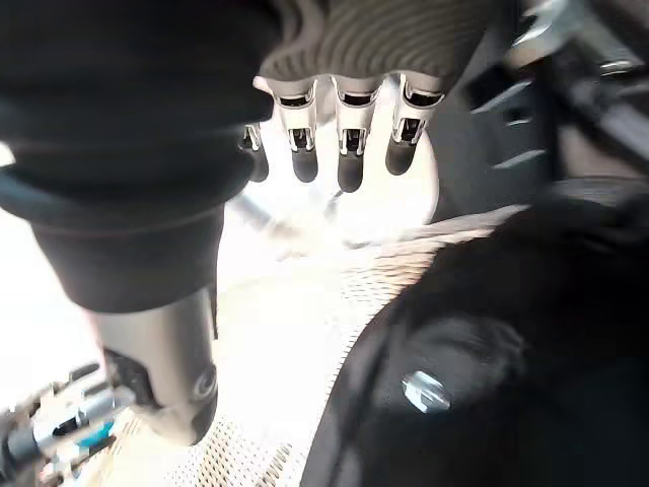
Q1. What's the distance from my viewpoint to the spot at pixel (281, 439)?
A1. Approx. 29.0 centimeters

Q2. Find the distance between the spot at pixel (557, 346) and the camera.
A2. Approx. 15.4 centimeters

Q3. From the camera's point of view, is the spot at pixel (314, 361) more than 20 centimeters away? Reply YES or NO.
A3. YES

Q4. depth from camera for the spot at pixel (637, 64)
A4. Approx. 17.3 centimeters

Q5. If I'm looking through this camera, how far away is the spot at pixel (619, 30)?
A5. Approx. 17.2 centimeters

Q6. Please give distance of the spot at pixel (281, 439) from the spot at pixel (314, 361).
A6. Approx. 7.4 centimeters

